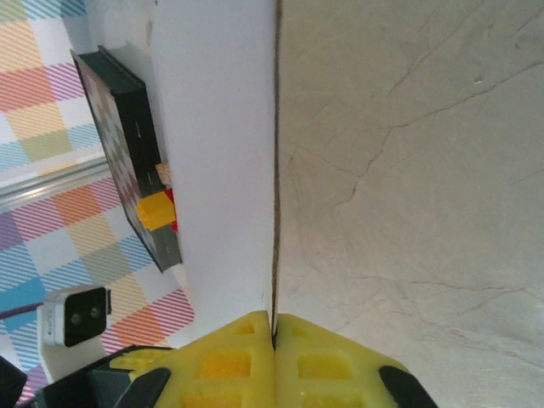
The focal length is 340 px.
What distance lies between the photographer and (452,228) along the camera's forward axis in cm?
15.0

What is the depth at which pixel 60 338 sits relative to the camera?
0.251m

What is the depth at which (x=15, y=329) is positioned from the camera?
0.690 meters

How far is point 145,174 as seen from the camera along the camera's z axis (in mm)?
481

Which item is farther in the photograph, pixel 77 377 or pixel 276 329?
pixel 77 377

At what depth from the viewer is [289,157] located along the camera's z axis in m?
0.228

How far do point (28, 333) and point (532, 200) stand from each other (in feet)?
2.864

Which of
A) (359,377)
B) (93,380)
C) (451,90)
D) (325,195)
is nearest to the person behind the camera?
(359,377)

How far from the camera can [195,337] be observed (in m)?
0.783

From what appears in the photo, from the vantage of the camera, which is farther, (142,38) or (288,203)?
(142,38)

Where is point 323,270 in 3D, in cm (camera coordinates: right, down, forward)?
(4.2, 4.9, 25.1)

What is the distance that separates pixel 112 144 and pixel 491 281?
53.0 cm

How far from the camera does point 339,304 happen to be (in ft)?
0.823

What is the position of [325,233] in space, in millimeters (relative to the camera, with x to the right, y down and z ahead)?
(40, 19, 229)

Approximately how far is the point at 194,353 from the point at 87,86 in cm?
54.3

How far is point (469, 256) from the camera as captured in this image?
14.8cm

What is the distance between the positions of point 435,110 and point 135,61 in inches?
15.08

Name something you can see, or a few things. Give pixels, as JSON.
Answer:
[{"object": "paper box", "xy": [221, 127]}]
